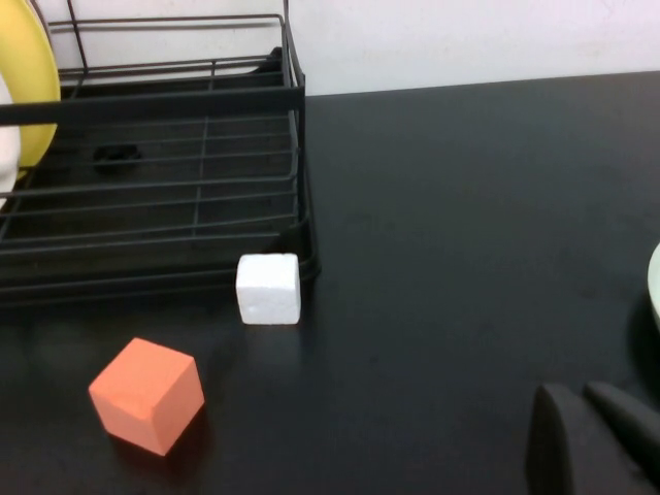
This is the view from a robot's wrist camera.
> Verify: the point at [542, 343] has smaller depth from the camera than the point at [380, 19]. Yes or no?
yes
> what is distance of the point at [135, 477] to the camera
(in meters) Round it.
0.31 metres
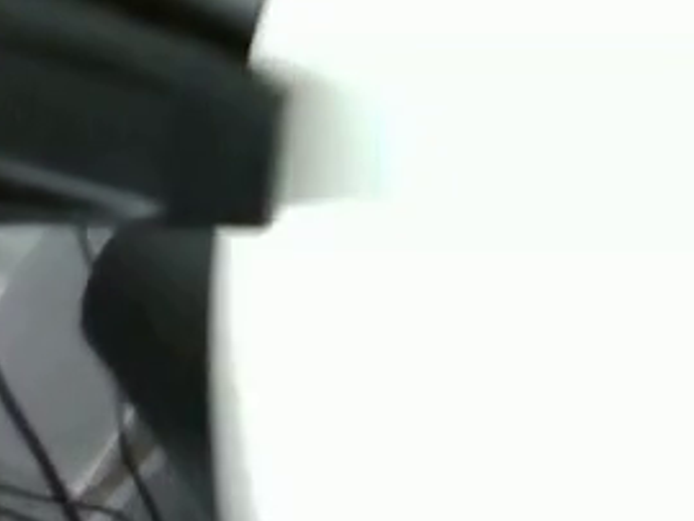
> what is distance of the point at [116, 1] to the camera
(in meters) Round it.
0.21 metres
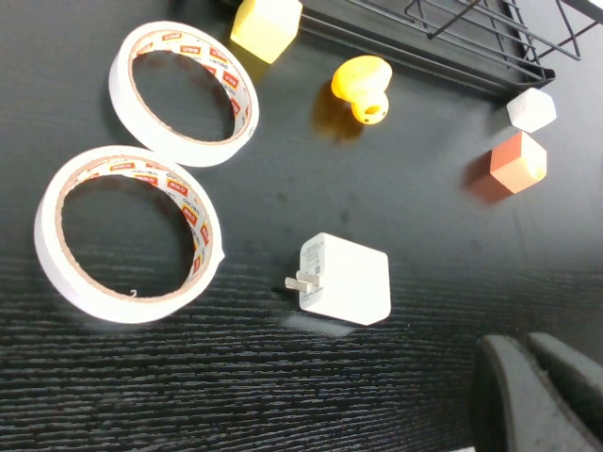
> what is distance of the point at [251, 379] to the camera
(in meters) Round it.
0.33 metres
